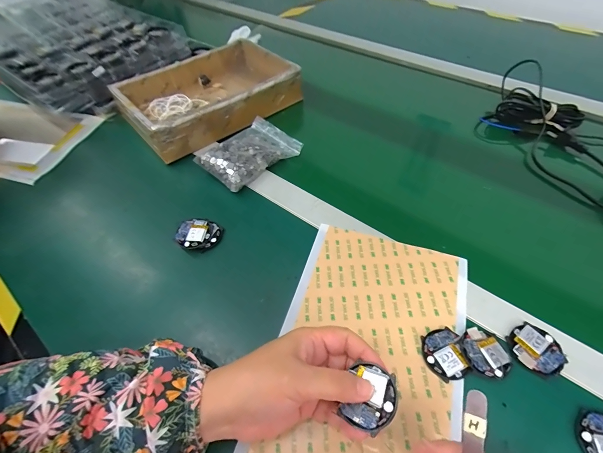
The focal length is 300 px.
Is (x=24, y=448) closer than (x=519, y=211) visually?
Yes

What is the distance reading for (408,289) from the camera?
321 mm

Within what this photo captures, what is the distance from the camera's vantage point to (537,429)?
242 millimetres

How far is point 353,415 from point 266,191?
29.4cm

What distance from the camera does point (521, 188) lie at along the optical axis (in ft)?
2.55

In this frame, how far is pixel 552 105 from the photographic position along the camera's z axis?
474 millimetres

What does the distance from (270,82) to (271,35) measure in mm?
336

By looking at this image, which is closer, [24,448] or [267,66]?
[24,448]

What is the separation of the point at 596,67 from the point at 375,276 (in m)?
0.84

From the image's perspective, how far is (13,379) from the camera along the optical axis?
218 millimetres

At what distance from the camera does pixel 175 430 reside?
200 mm

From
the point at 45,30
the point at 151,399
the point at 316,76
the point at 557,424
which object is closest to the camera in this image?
the point at 151,399

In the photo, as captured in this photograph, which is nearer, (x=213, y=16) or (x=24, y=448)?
(x=24, y=448)

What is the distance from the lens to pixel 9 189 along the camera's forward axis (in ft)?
1.52

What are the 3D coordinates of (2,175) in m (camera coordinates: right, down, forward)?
(-0.473, -0.081, 0.474)

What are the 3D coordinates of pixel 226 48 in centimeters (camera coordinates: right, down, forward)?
(-15.5, -36.7, 62.1)

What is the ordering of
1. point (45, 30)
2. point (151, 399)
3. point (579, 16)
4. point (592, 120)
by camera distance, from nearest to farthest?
point (151, 399) → point (592, 120) → point (45, 30) → point (579, 16)

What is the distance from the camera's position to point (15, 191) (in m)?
0.47

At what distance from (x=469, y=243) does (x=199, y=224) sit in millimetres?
791

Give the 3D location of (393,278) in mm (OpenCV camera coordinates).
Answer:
(101, 57, 330)

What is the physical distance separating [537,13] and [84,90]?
249.0 centimetres

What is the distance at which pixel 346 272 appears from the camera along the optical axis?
1.108 feet

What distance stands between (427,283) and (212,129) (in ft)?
1.25
